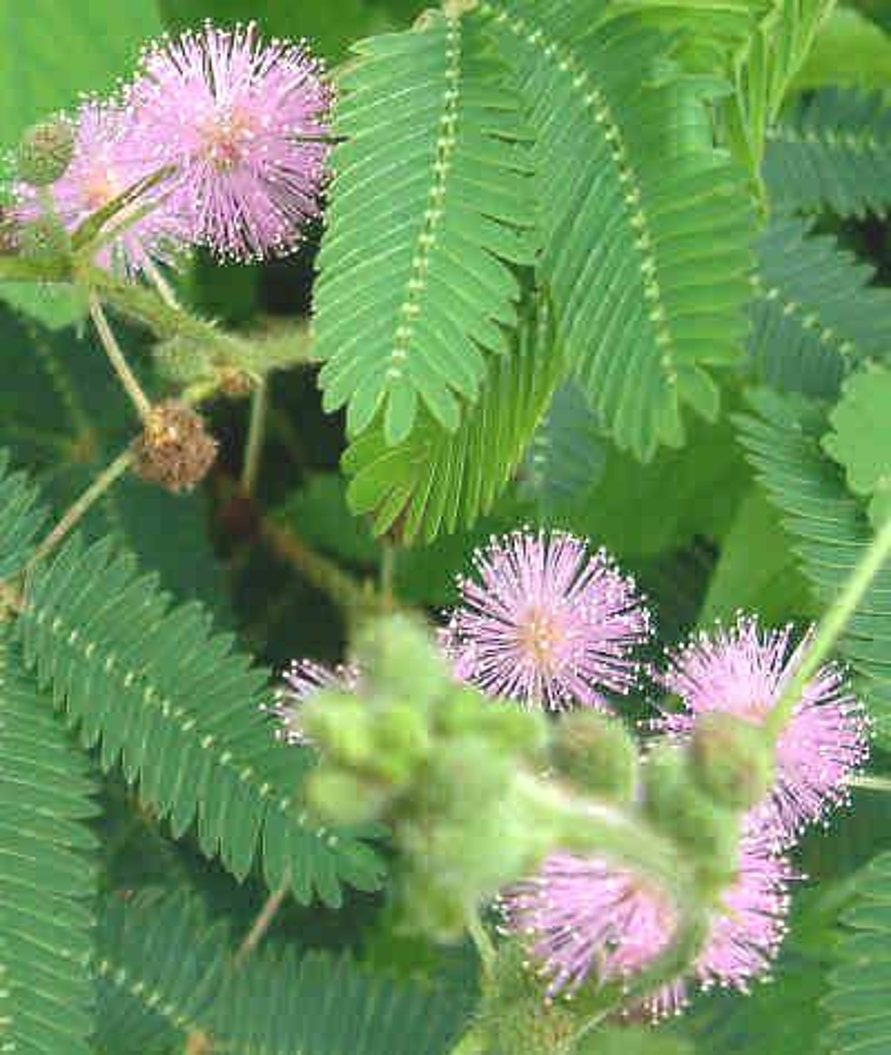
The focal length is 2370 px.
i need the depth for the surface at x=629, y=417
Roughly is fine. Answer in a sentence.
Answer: The z-distance from the camera to the surface at x=629, y=417 is 9 inches.
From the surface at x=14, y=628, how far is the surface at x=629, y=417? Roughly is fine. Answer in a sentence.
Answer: In the real scene, the surface at x=14, y=628 and the surface at x=629, y=417 are separated by 3 inches, point to point.
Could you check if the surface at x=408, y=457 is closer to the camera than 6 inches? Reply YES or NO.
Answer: NO
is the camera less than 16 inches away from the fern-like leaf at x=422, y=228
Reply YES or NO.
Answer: YES
